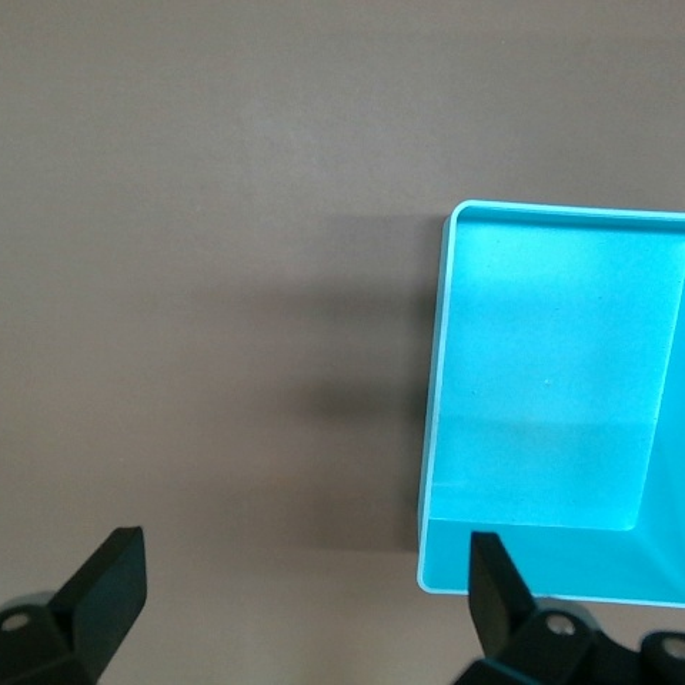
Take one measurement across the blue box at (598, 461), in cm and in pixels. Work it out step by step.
Physical size ≈ 32.9 cm
Edges: (590, 598), (613, 210)
Apparent size = √((613 − 590)² + (598 − 210)²) = 389 px
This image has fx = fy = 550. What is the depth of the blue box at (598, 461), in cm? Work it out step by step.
Distance = focal length × physical size ÷ apparent size = 550 × 32.9 ÷ 389 = 46.5 cm
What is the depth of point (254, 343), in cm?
52.3
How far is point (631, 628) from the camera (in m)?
0.58
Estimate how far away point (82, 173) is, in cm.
49.2
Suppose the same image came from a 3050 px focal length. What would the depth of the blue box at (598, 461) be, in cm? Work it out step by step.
Distance = focal length × physical size ÷ apparent size = 3050 × 32.9 ÷ 389 = 258.0 cm
